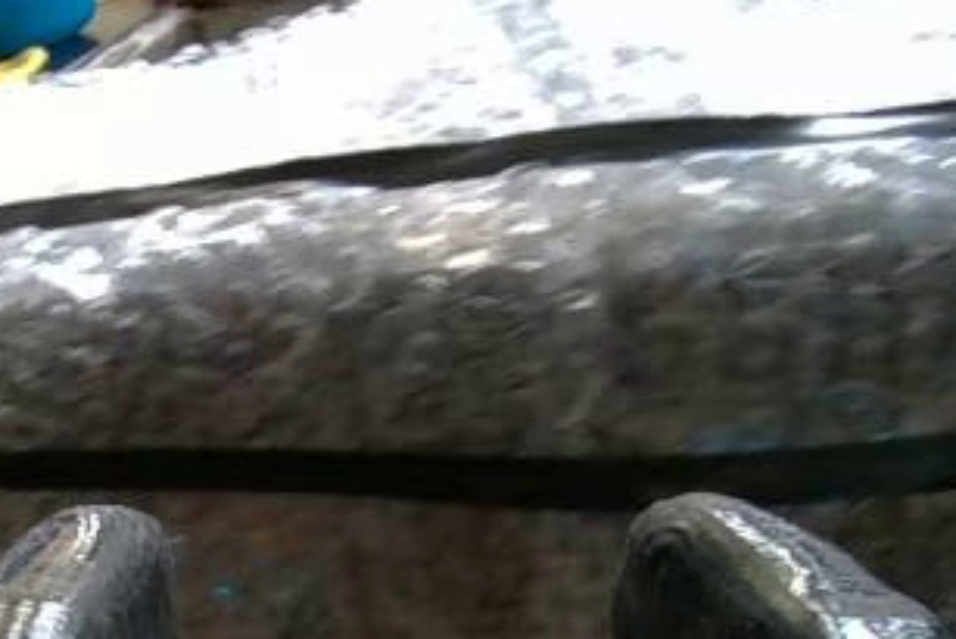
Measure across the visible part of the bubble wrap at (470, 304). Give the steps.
Real size ≈ 5.2 cm
Edges: (461, 182), (483, 452)
Size in the image = √((483 − 461)² + (452 − 182)²) = 271 px
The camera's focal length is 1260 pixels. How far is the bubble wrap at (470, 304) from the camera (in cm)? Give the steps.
Depth = focal length × real size / size in the image = 1260 × 5.2 / 271 = 24.2 cm
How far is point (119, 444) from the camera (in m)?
0.265
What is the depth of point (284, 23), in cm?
31.1
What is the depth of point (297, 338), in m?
0.249
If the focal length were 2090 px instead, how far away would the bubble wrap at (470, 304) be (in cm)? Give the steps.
Depth = focal length × real size / size in the image = 2090 × 5.2 / 271 = 40.1 cm
